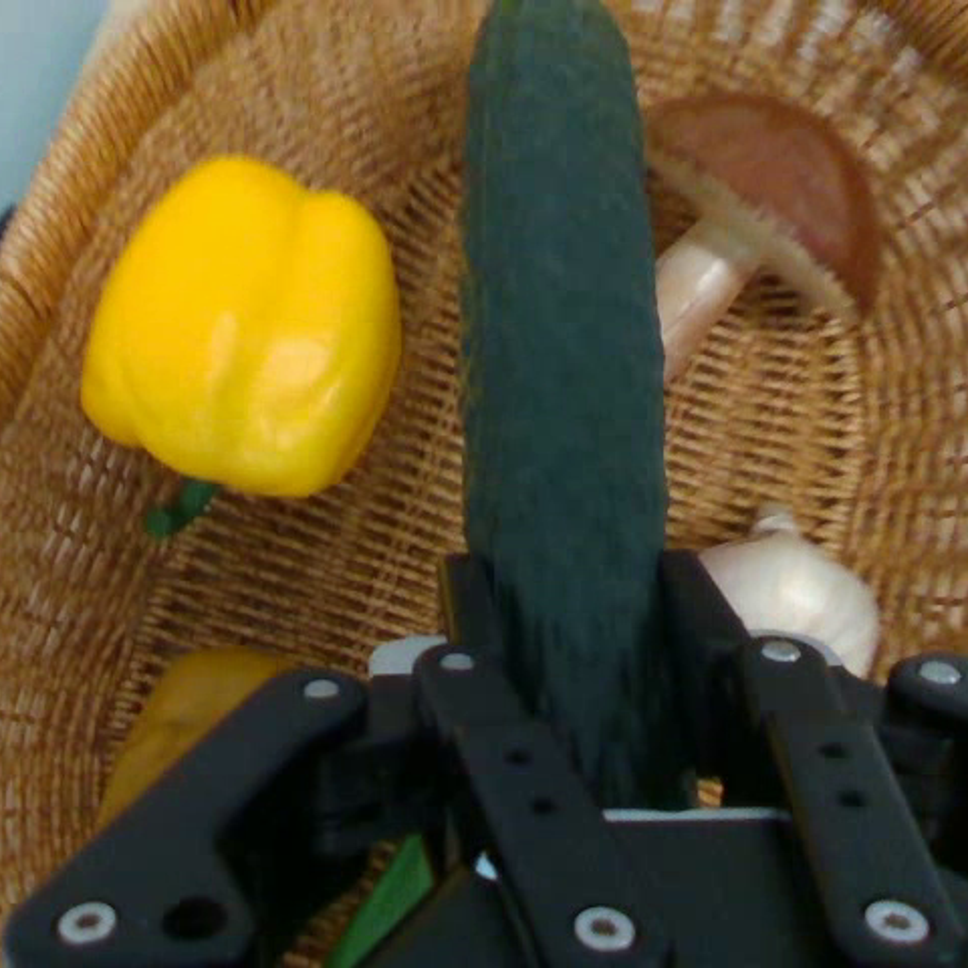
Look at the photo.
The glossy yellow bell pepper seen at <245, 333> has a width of 7.2 centimeters.
